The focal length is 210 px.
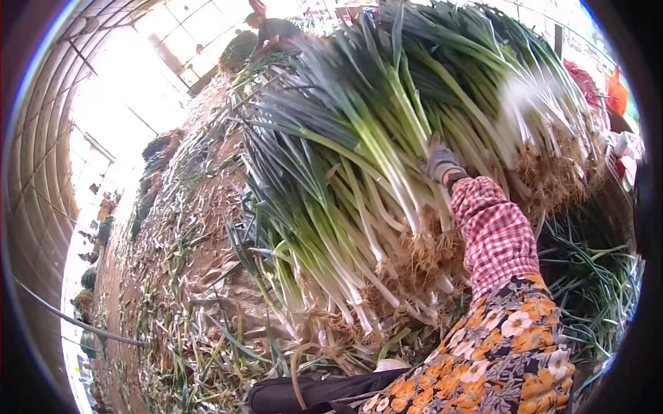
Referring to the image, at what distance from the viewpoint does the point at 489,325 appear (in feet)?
0.409

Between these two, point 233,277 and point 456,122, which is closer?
point 456,122

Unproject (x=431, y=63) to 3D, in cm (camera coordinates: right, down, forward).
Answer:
(31.4, -43.1, 47.9)

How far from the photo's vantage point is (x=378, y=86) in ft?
1.773

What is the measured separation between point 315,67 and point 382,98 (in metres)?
0.274

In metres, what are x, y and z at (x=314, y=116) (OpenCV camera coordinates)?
(-0.047, -0.304, 0.673)

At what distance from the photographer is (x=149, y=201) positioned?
2008 mm

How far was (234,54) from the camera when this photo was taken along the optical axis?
3.319 m

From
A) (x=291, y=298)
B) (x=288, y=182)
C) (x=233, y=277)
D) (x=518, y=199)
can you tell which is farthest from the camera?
(x=233, y=277)

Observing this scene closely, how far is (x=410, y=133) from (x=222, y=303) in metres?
1.181

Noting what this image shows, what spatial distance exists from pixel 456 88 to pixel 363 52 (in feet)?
1.069

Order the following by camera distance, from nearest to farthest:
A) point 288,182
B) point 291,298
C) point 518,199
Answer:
point 518,199, point 288,182, point 291,298

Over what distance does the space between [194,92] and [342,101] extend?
20.201ft

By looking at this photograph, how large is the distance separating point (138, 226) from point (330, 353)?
9.014 feet

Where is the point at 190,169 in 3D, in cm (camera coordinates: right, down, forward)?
(-147.0, -38.9, 190.0)

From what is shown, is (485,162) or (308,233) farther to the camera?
(308,233)

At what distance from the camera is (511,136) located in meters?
0.394

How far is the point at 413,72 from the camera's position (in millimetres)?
575

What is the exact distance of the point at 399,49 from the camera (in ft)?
1.643

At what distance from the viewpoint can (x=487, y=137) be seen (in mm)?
448

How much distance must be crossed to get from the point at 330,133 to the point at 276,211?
0.314 m

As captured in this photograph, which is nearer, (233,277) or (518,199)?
(518,199)

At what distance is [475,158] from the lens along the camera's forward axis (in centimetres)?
45.3
